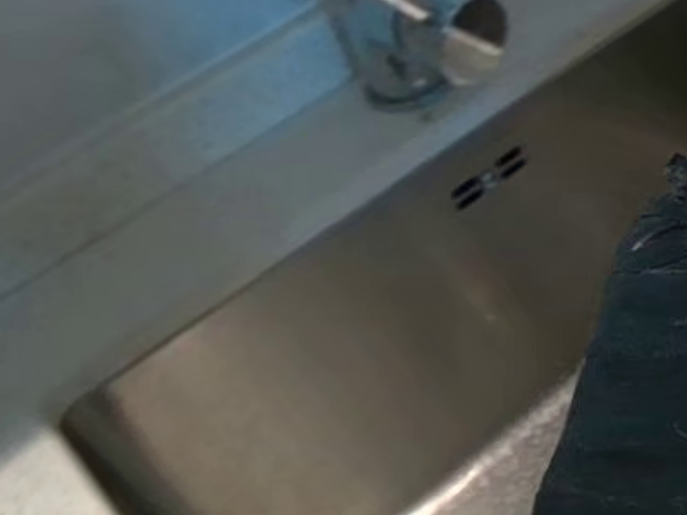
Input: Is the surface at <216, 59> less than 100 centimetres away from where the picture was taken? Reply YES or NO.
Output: YES.
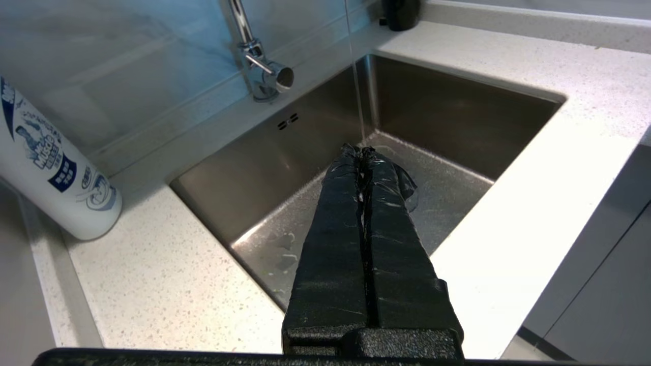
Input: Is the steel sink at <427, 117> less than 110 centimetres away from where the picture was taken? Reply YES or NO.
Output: YES.
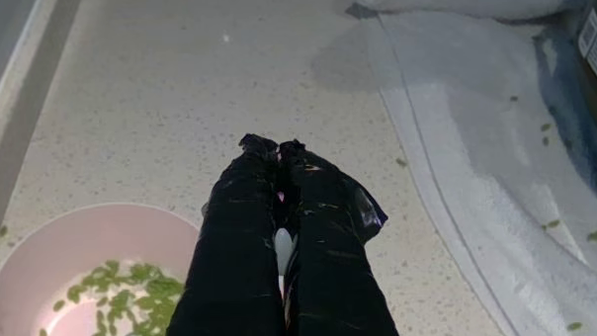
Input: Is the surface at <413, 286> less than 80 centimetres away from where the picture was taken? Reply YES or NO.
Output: YES.
